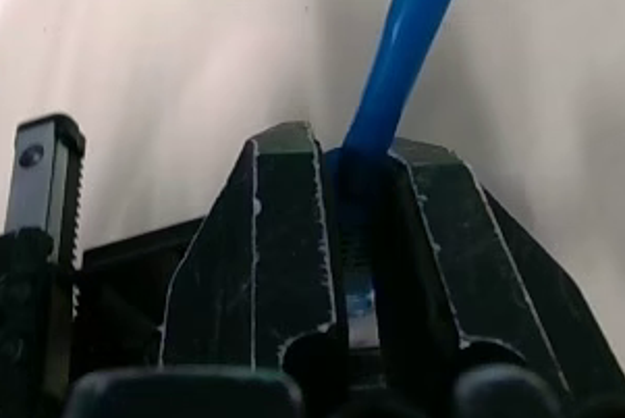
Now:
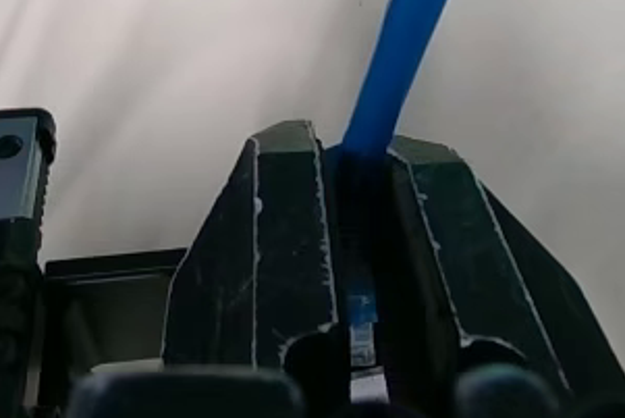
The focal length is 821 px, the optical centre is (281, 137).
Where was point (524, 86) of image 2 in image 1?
[451, 27]
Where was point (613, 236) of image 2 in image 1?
[548, 128]
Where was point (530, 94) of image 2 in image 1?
[458, 32]
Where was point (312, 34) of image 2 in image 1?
[275, 45]
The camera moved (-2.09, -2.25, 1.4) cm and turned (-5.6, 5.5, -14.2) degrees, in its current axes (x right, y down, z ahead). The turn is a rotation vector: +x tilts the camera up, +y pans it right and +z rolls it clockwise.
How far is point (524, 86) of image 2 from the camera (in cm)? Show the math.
Same point in image 1: (451, 27)
Lens distortion: small
With the camera's turn undone = (451, 27) rotated by (5.6, -5.5, 14.2) degrees = (404, -17)
Shift in x = 404 - 524 = -120 px
Pixels from centre = 404 - 281 = 123 px
Depth = (focal length * move right - pixels from centre * move ahead) / shift = (821 * (-2.09) - 123 * 1.4) / (-120) = (-1715.89 - 172.2) / (-120) = -1888.09 / (-120) = 15.7 cm
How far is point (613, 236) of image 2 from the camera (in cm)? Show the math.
Same point in image 1: (548, 128)
Lens distortion: small
With the camera's turn undone = (548, 128) rotated by (5.6, -5.5, 14.2) degrees = (468, 104)
Shift in x = 468 - 613 = -145 px
Pixels from centre = 468 - 281 = 187 px
Depth = (focal length * move right - pixels from centre * move ahead) / shift = (821 * (-2.09) - 187 * 1.4) / (-145) = (-1715.89 - 261.8) / (-145) = -1977.69 / (-145) = 13.6 cm
